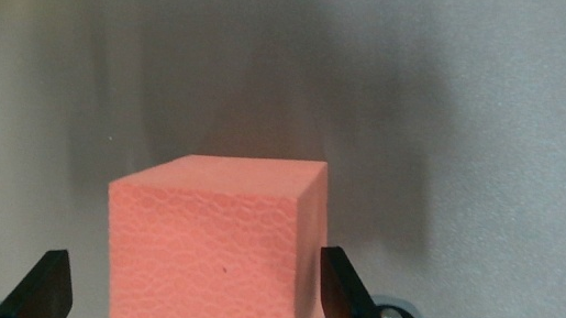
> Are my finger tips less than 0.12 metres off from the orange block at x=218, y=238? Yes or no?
Yes.
